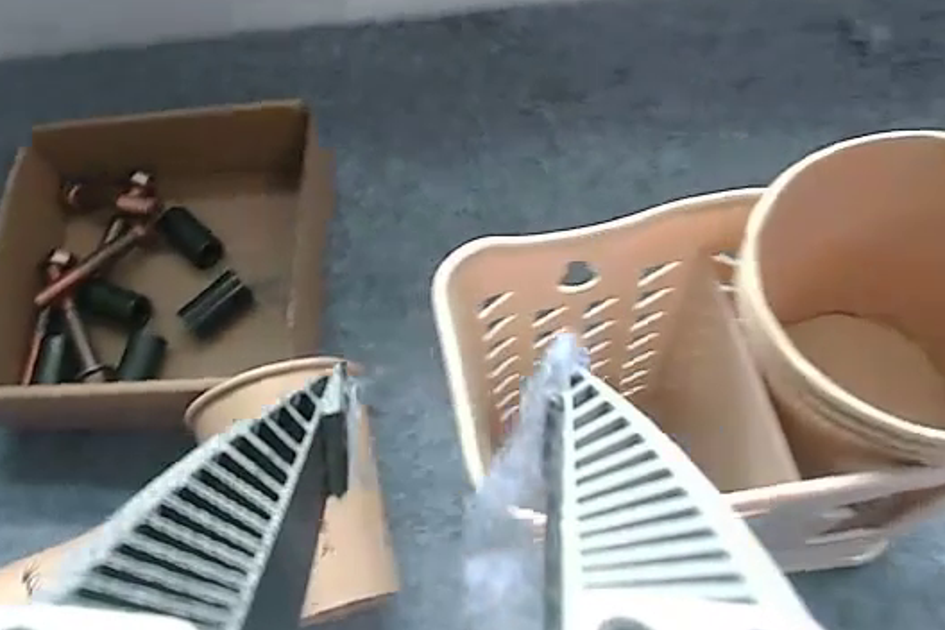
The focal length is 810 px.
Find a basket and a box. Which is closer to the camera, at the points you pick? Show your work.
Basket: at (639, 287), depth: about 23.7 cm
Box: at (246, 167), depth: about 43.9 cm
Comparison: 23.7 < 43.9
Closer: basket
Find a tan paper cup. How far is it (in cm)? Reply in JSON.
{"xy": [353, 578], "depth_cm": 27.7}
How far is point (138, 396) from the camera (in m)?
0.330
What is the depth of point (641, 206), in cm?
39.1
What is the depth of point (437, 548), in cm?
32.7
